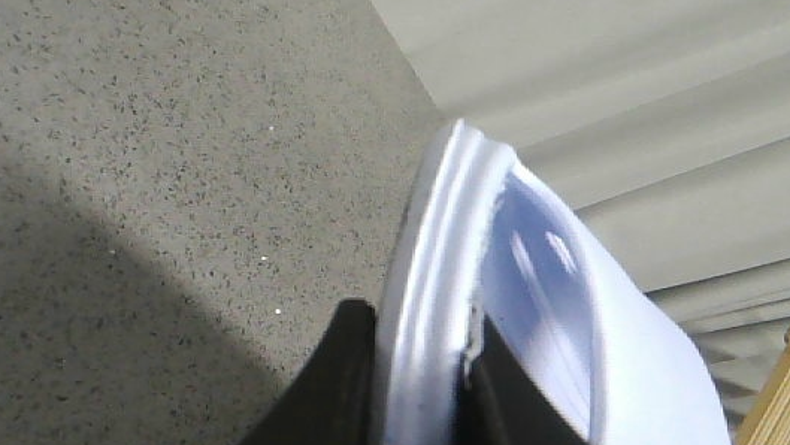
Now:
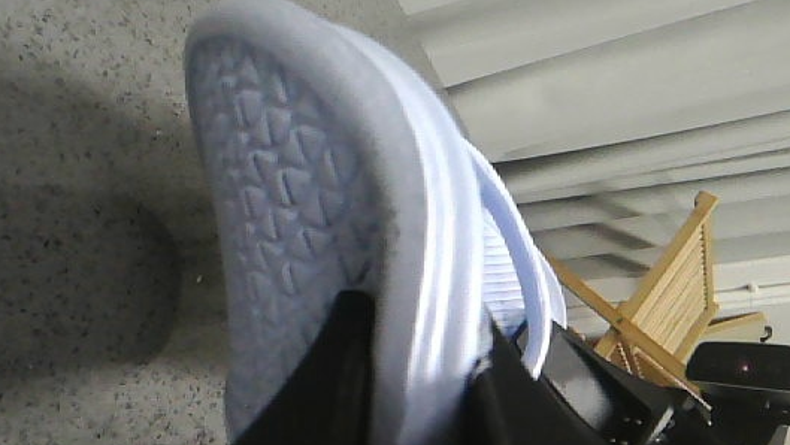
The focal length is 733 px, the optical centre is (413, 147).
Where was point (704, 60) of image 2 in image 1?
[767, 192]
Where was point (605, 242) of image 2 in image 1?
hidden
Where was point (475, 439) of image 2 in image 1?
on the gripper
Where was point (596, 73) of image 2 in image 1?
[662, 211]
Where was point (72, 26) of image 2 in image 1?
[199, 173]
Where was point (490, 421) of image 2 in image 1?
on the gripper
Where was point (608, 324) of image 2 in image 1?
out of view
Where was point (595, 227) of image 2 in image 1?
hidden
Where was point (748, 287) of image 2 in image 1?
out of view
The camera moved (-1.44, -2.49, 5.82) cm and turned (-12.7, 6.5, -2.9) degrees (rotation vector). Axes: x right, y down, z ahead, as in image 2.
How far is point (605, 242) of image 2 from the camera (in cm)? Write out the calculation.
Match in image 1: hidden, so can't triangulate
Depth by eye: about 120.5 cm
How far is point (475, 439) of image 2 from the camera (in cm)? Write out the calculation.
Match in image 1: it moves with the camera, so can't triangulate
Depth by eye: about 8.6 cm
